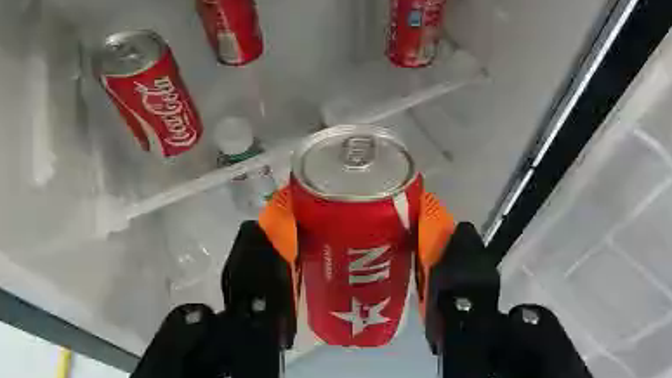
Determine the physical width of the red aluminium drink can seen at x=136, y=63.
Close to 0.051 m.

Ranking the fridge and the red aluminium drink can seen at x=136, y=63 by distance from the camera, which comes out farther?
The red aluminium drink can is the farther one.

